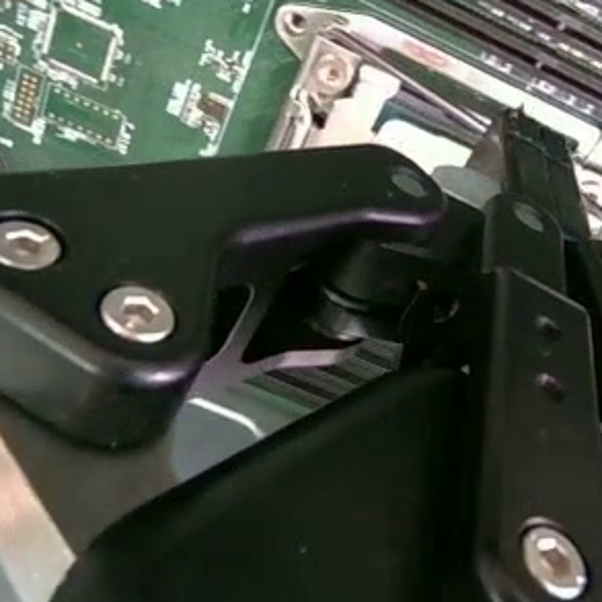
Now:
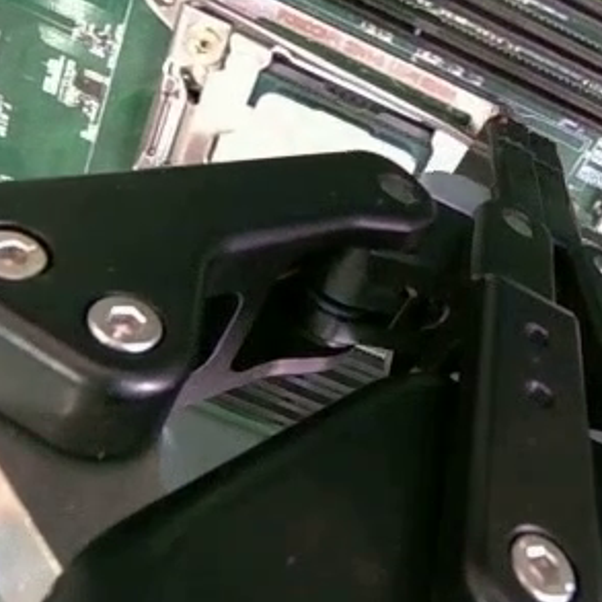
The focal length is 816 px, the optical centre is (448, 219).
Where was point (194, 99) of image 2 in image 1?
[318, 124]
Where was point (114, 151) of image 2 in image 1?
hidden
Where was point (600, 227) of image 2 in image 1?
out of view
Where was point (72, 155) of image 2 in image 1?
hidden
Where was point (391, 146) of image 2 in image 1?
hidden
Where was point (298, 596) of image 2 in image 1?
on the gripper
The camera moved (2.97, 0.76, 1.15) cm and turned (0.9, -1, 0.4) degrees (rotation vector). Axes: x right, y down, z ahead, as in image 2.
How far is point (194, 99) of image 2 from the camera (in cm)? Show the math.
Same point in image 1: (318, 124)
Lens distortion: small
Corrected for the turn = (318, 124) rotated by (-0.9, 1, -0.4) degrees = (332, 138)
Disparity in x = 332 - 194 = 138 px
Pixels from centre = 332 - 448 = -116 px
Depth = (focal length · move right - pixels from centre · move ahead) / disparity = (816 · 2.97 - (-116) · 1.15) / 138 = (2423.52 - (-133.4)) / 138 = 2556.92 / 138 = 18.5 cm
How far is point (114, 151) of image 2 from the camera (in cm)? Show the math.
Same point in image 1: hidden, so can't triangulate
Depth ≈ 20.0 cm
